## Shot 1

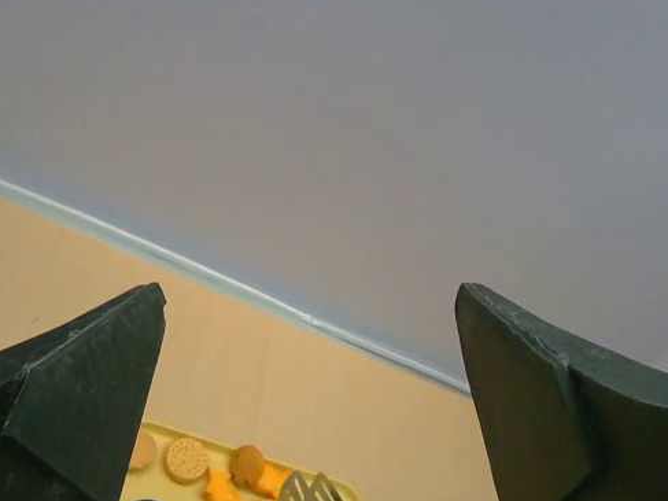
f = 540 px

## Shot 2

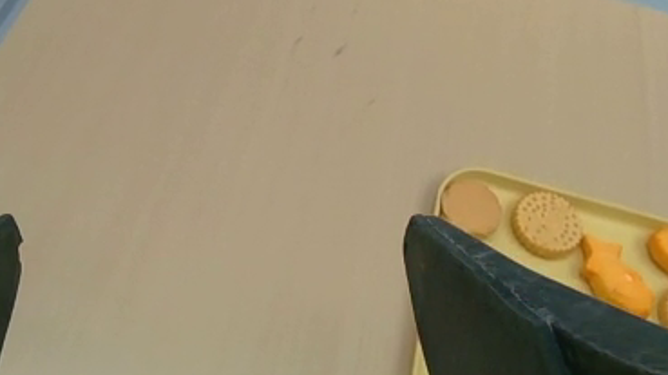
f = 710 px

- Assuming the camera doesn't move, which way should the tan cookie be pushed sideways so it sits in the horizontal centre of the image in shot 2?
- Left.
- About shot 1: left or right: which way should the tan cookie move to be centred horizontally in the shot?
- Right.
